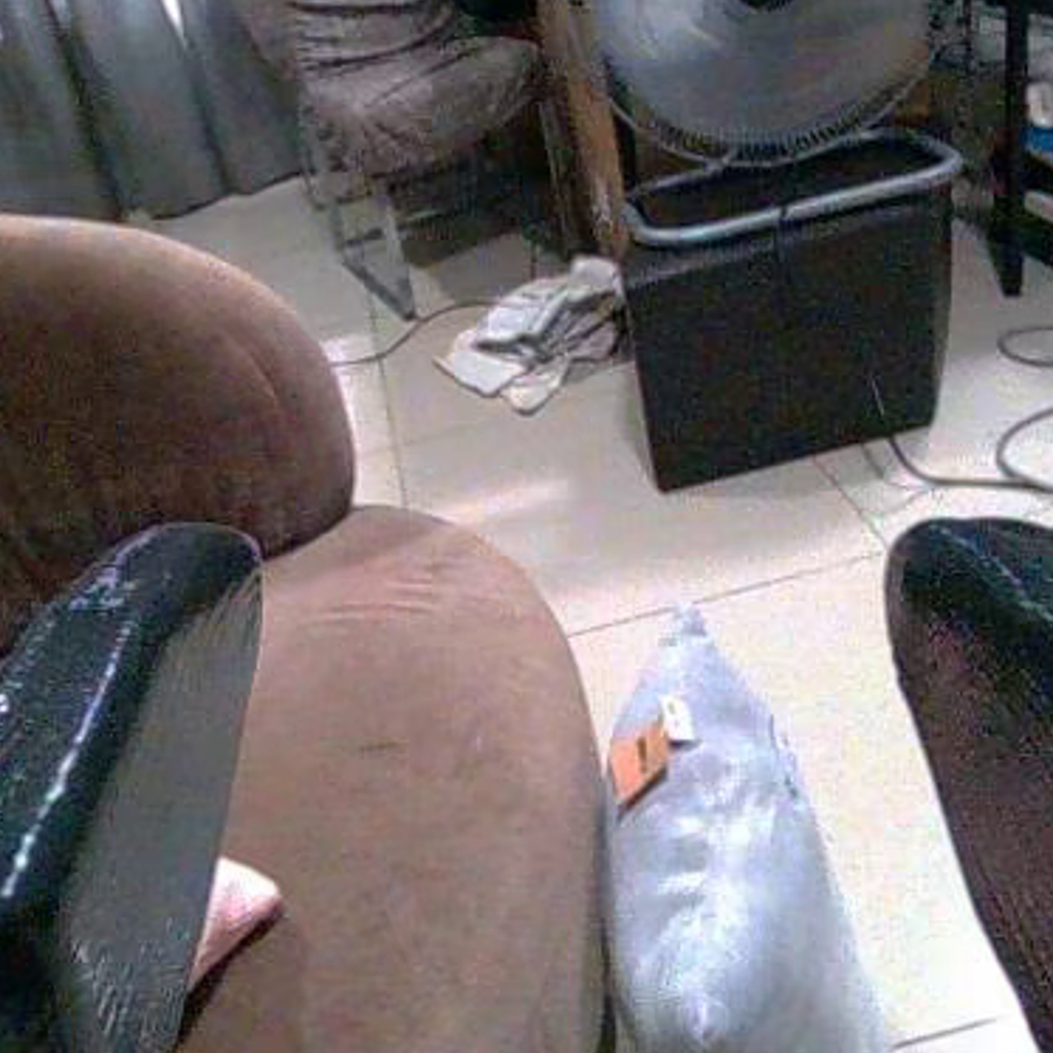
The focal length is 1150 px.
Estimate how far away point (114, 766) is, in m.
0.065
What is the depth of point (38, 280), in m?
0.838
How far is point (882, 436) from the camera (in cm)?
143.2
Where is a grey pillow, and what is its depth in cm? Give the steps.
Position in the image: (741, 918)
Edge pixels: (611, 935), (830, 862)
Size in the image = √((830 - 611)² + (935 - 862)²) = 231 px
Real size ≈ 12.1 cm
Distance = focal length × real size / size in the image = 1150 × 12.1 / 231 = 60.2 cm
